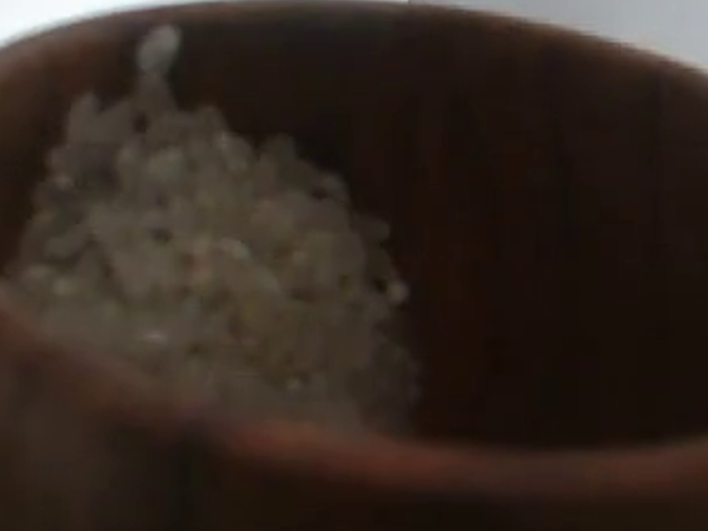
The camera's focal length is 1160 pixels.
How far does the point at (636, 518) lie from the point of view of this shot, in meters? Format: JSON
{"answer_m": 0.06}
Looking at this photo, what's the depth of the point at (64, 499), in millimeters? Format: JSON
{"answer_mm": 62}
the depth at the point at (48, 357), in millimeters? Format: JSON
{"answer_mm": 61}
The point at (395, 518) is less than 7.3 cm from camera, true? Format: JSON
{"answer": true}
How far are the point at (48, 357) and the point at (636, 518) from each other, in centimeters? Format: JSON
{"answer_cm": 3}
